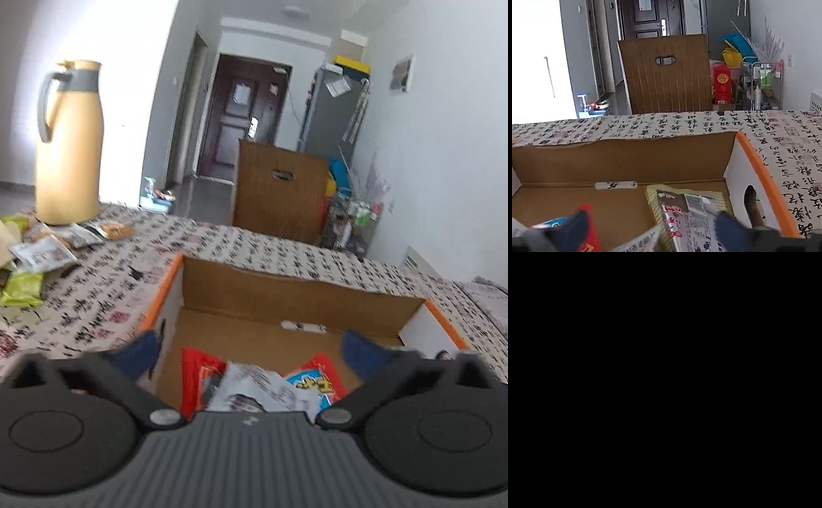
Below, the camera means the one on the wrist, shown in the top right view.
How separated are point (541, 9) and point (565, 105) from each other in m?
1.12

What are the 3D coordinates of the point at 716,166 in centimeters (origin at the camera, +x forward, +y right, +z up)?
(32.8, 6.4, -5.2)

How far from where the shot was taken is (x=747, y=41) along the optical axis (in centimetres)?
220.1

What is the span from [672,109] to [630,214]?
0.89 m

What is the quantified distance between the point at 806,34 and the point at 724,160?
4.709ft

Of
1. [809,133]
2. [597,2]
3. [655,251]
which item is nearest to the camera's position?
[655,251]

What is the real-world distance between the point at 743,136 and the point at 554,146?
9.47 inches

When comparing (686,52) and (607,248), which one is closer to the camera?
(607,248)

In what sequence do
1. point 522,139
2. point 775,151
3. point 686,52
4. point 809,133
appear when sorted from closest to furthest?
point 775,151
point 809,133
point 522,139
point 686,52

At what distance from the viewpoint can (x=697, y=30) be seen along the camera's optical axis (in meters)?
4.42

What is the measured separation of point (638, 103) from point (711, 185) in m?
0.83

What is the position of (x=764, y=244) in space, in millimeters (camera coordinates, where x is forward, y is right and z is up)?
(75, 33, -38)

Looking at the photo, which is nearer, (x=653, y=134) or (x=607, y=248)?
(x=607, y=248)

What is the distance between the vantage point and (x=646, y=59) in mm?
1103

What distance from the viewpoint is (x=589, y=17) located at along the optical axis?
3.31 meters

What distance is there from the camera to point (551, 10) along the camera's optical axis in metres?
2.36

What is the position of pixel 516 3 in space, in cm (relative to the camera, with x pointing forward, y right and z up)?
(231.9, -163.9, 142.2)

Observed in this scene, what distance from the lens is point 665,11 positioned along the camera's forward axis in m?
4.37

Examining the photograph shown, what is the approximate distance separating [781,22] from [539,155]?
197.9 cm

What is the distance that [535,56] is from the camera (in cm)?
253.6

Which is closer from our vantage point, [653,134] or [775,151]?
[775,151]

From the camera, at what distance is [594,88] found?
335.0 centimetres

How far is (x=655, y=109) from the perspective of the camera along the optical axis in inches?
45.12
